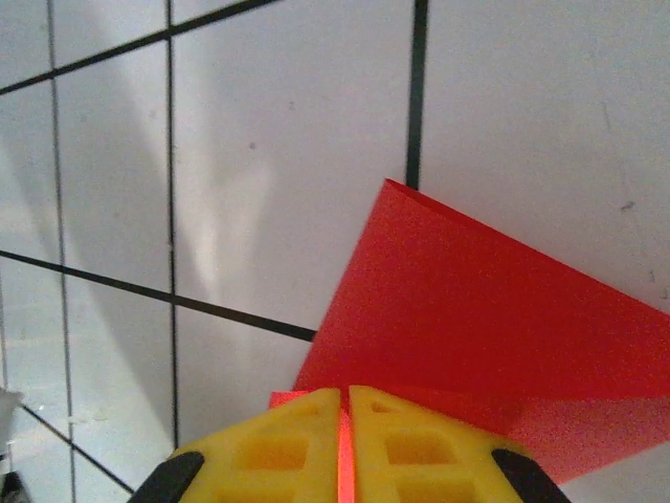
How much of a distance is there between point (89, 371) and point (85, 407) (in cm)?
2.3

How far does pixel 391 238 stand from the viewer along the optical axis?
100 mm

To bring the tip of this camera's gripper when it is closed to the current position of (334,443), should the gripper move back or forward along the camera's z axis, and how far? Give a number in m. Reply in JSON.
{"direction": "back", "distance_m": 0.026}

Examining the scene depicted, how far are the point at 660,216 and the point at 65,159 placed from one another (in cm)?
24.0

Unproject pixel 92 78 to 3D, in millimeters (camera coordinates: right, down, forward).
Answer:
(-110, -81, 186)

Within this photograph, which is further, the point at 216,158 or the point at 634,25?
the point at 216,158

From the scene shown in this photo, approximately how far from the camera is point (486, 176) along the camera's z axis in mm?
91

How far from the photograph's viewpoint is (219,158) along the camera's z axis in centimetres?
14.1

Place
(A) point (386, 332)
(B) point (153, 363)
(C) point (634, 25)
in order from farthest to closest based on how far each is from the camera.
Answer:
(B) point (153, 363)
(A) point (386, 332)
(C) point (634, 25)

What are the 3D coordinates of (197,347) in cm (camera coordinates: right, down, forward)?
(-5.2, 3.5, 15.7)

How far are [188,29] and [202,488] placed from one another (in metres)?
0.146

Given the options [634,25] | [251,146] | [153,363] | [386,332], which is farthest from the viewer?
[153,363]

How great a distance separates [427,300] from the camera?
94mm

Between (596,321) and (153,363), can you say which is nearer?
(596,321)

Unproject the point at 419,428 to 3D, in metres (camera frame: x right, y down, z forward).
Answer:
(0.014, 0.029, 0.070)

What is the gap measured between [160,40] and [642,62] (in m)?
0.153

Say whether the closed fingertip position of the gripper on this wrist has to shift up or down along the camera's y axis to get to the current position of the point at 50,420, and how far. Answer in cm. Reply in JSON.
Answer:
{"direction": "down", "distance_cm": 6.5}

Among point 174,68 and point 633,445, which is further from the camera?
point 174,68

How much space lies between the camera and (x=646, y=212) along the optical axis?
0.248ft

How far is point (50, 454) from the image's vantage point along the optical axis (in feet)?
0.827

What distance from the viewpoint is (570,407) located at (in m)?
0.078

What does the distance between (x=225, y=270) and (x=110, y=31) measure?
0.119 meters

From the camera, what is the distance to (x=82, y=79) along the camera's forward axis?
0.191 metres

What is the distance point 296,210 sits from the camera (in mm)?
123

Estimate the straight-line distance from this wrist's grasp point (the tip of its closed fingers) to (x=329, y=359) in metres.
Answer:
0.021

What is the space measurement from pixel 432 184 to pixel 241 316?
0.261ft

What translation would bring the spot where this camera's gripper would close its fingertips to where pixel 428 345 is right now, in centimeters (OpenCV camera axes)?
(1.9, -1.4, 0.1)
